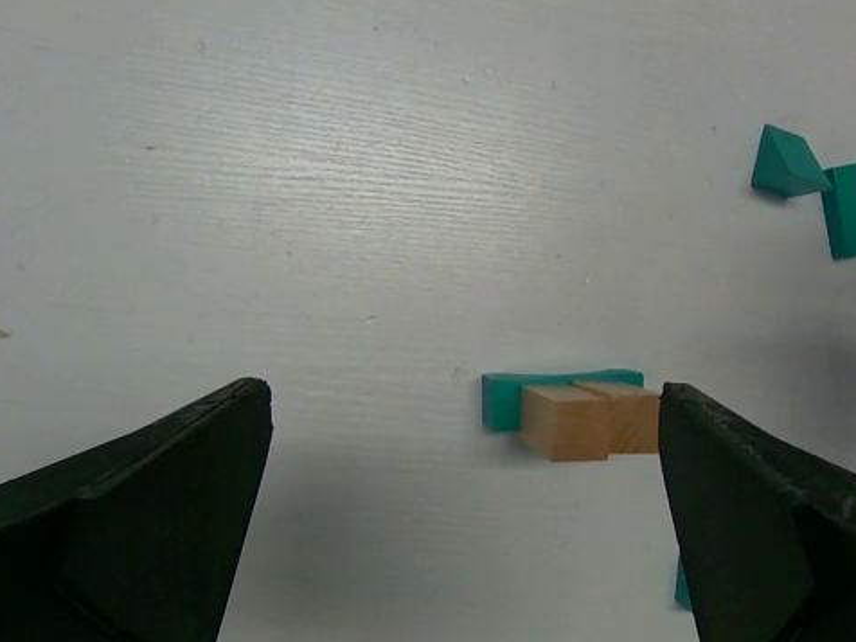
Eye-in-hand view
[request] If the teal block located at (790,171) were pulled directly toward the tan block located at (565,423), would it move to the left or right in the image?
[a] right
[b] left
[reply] b
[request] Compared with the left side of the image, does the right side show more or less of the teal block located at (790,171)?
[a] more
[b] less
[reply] a
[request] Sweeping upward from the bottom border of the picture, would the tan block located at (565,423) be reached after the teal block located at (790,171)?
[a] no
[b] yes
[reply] a
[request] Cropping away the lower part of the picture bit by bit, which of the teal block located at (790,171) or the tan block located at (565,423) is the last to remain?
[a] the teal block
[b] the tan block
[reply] a
